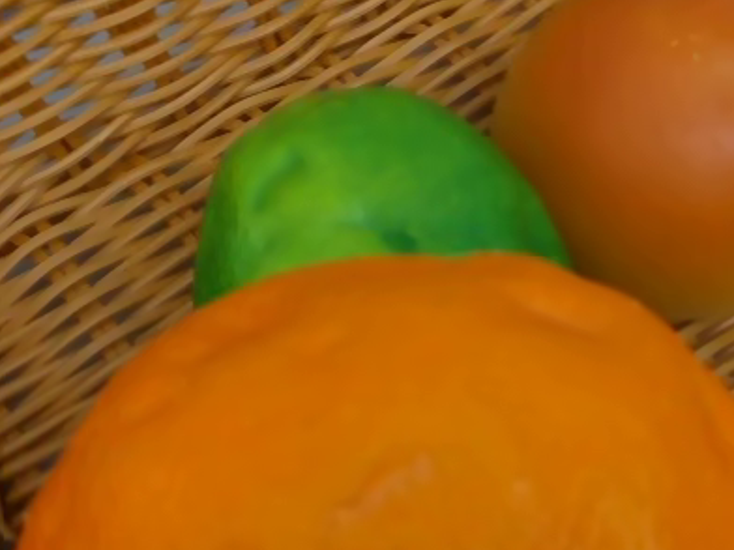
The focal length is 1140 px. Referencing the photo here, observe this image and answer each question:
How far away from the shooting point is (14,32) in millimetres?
201

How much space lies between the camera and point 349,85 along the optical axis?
0.760ft

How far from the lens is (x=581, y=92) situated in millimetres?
183

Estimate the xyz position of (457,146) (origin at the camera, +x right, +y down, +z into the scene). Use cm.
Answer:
(1.3, -1.9, 16.7)

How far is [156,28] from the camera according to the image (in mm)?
214

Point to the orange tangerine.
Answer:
(420, 492)

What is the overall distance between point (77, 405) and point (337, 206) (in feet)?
0.25

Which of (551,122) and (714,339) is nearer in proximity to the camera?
(551,122)

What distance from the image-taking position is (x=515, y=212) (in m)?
0.17

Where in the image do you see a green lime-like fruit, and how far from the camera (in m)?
(354,182), 0.158 m

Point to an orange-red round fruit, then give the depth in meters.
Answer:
(682, 126), 0.174 meters

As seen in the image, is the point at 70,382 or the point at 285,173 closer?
the point at 285,173

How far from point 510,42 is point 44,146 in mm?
96

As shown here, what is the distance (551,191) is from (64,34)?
0.09 metres

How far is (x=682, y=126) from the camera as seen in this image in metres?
0.17

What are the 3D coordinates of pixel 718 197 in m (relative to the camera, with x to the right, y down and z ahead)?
(0.054, -0.012, 0.176)

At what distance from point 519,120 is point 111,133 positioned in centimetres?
7.9

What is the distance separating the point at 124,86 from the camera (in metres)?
0.22

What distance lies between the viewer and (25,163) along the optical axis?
215 mm

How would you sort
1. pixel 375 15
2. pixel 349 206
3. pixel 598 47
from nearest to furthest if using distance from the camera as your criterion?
pixel 349 206, pixel 598 47, pixel 375 15
